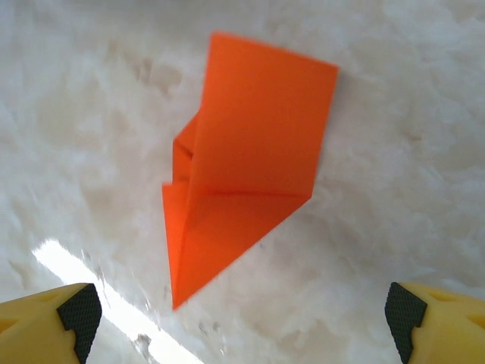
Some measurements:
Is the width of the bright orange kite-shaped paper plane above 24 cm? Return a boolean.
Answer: False
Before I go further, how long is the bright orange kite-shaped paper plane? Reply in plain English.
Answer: The true length of the bright orange kite-shaped paper plane, not its pixel size, is 16.6 cm.
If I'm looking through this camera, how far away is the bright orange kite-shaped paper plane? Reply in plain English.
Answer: The distance between the lens and the bright orange kite-shaped paper plane is 20.7 cm.
